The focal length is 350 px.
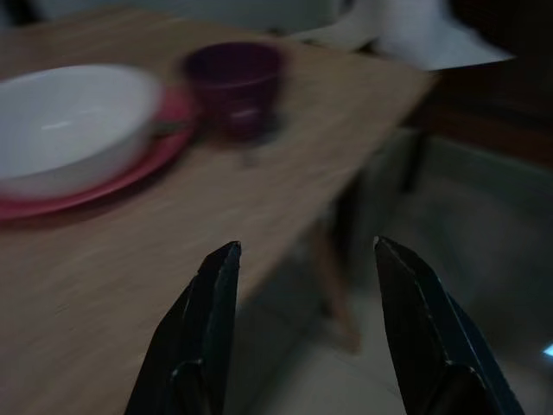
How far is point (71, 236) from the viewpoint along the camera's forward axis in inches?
9.58

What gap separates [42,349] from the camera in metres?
0.18

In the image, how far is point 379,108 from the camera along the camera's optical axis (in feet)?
1.12

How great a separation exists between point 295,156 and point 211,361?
237 millimetres

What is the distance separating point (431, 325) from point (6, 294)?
243 mm

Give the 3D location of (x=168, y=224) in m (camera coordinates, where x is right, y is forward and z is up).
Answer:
(-0.077, 0.245, -0.012)

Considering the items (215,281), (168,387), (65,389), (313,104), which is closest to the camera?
(168,387)

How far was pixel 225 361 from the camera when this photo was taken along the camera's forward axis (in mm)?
82

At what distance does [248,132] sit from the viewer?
0.31m

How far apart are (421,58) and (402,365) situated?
45.0 cm

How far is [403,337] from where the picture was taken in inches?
3.32

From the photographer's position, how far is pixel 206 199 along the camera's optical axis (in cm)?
26.3

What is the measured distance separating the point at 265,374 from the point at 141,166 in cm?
69.3

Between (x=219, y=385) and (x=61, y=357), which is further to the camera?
(x=61, y=357)

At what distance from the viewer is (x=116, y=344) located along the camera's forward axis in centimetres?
18.1

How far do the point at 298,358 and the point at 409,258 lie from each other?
2.773 feet

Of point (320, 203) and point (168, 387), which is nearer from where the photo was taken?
point (168, 387)

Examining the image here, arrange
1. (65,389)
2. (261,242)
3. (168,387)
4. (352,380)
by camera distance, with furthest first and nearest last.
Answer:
1. (352,380)
2. (261,242)
3. (65,389)
4. (168,387)

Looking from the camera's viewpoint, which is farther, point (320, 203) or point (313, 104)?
point (313, 104)

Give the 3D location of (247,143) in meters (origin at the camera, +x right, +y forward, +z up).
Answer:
(-0.029, 0.316, 0.057)

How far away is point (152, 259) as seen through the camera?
222mm

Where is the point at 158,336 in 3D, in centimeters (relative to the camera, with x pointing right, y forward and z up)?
(-2.5, 7.2, -2.6)
